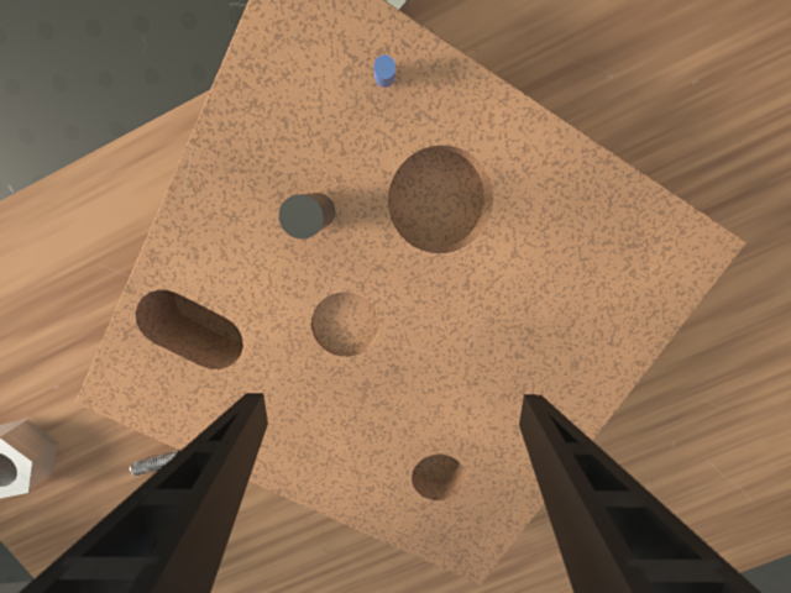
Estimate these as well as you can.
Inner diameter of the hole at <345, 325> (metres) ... 0.027
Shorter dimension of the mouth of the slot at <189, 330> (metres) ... 0.024
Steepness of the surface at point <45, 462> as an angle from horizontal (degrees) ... 90
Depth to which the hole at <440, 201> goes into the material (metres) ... 0.015
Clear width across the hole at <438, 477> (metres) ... 0.024
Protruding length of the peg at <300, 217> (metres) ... 0.033
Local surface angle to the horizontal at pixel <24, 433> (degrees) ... 90
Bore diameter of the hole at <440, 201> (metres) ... 0.040
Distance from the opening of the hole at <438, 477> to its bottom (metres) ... 0.014
